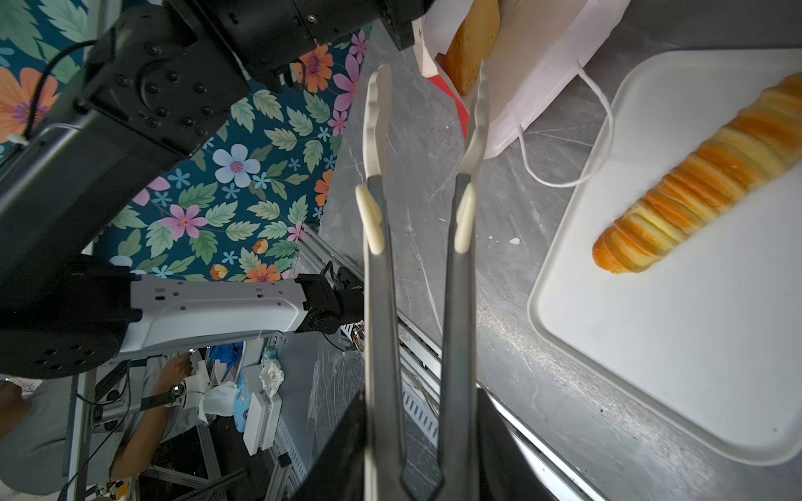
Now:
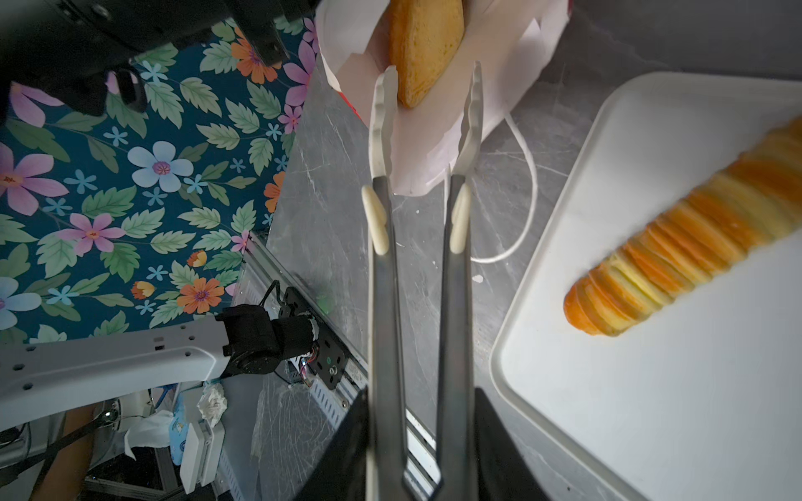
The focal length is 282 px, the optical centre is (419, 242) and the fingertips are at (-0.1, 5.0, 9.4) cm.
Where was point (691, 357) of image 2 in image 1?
[705, 284]
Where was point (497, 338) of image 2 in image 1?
[533, 290]
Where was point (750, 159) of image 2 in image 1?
[747, 113]
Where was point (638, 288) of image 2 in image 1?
[656, 227]
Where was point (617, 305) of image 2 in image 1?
[638, 243]
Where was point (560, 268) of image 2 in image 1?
[588, 221]
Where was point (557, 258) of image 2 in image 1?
[586, 214]
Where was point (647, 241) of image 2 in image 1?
[662, 189]
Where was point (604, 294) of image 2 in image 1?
[627, 235]
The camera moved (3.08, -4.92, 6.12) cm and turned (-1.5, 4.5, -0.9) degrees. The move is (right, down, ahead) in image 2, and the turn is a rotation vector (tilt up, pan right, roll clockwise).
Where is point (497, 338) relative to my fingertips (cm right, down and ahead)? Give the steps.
Match in image 1: (533, 290)
Lens distortion: small
With the camera's turn undone = (533, 290) rotated by (1.5, -4.5, 0.9) degrees = (507, 283)
Disparity in y = 283 − 338 = -55 px
Pixels from centre = 283 − 242 = 41 px
Depth = (focal length × move down − pixels from centre × move ahead) / disparity = (282 × (-4.92) − 41 × 6.12) / (-55) = (-1387.44 − 250.92) / (-55) = -1638.36 / (-55) = 29.8 cm
Right of the camera ≈ 8.2 cm
Down from the camera ≈ 9.5 cm
From the fingertips = (right, down, depth) − fingertips = (8.2, 9.5, 29.8) − (-0.1, 5.0, 9.4) = (8.3, 4.5, 20.4) cm
Between the fingers? no
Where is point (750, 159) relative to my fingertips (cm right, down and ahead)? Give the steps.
Match in image 1: (747, 113)
Lens distortion: small
With the camera's turn undone = (747, 113) rotated by (1.5, -4.5, 0.9) degrees = (704, 120)
Disparity in x = 704 − 750 = -46 px
Pixels from centre = 704 − 419 = 285 px
Depth = (focal length × move right − pixels from centre × move ahead) / disparity = (282 × 3.08 − 285 × 6.12) / (-46) = (868.56 − 1744.2) / (-46) = -875.64 / (-46) = 19.0 cm
Right of the camera ≈ 22.4 cm
Down from the camera ≈ -5.3 cm
From the fingertips = (right, down, depth) − fingertips = (22.4, -5.3, 19.0) − (-0.1, 5.0, 9.4) = (22.5, -10.3, 9.6) cm
Between the fingers? no
